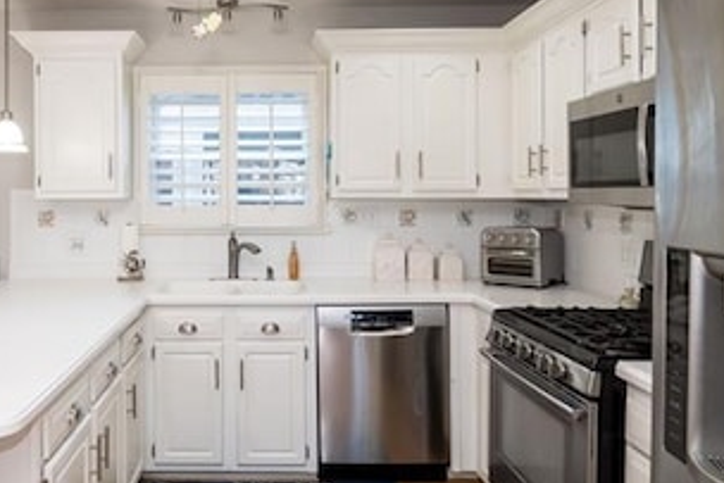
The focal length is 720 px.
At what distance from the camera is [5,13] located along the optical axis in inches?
137

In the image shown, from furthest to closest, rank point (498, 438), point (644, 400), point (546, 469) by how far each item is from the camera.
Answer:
point (498, 438) → point (546, 469) → point (644, 400)

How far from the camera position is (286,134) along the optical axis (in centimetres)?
405

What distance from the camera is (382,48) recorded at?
12.5 ft

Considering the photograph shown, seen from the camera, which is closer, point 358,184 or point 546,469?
point 546,469

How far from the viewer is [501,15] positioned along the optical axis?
4.24 m

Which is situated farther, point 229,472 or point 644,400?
point 229,472

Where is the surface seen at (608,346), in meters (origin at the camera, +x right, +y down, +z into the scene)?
(0.69, 0.30, 2.19)

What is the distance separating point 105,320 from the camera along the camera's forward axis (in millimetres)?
2519

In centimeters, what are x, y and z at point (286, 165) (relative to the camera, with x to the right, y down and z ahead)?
(-44, -43, 405)

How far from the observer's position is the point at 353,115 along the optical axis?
12.4 ft

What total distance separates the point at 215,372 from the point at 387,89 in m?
1.70

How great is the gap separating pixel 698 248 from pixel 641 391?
0.72 meters

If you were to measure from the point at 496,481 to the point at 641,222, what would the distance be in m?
1.32

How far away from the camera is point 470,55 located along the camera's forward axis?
12.7 ft

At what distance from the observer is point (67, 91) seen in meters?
3.57

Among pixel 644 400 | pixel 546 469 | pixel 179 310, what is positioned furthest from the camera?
pixel 179 310

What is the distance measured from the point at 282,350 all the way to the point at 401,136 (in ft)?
4.22

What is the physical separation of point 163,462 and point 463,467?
4.72 feet

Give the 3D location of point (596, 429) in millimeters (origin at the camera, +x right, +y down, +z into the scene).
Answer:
(629, 518, 2082)

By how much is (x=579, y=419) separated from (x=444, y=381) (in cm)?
140

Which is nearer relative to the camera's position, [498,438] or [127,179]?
[498,438]

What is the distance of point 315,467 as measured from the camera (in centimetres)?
344
